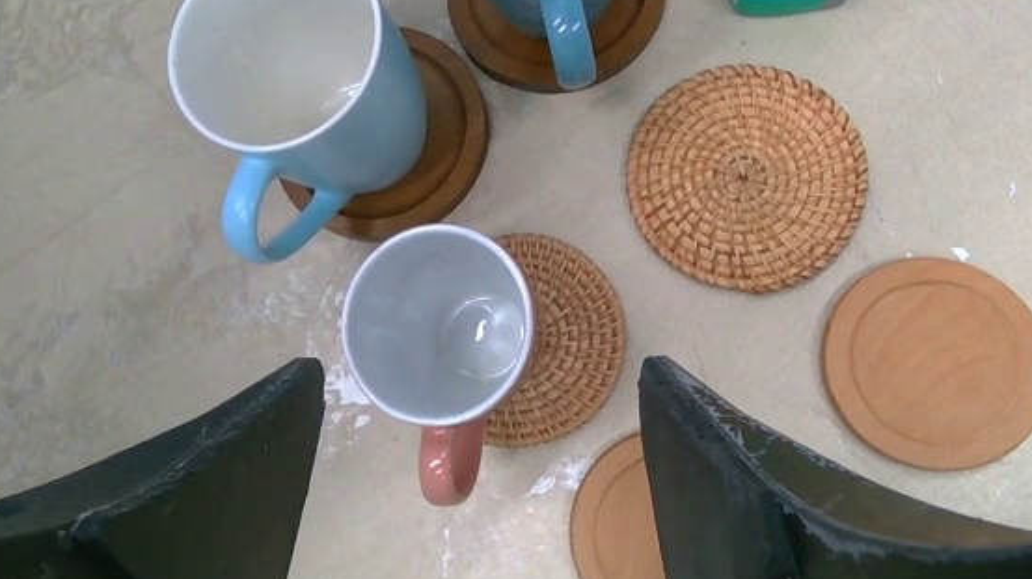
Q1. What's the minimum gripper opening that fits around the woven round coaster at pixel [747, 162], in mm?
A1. I'd estimate 107 millimeters.

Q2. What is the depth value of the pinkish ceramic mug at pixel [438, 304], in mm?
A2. The pinkish ceramic mug at pixel [438, 304] sits about 320 millimeters away.

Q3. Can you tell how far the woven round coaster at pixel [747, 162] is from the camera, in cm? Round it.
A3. Approximately 33 centimeters.

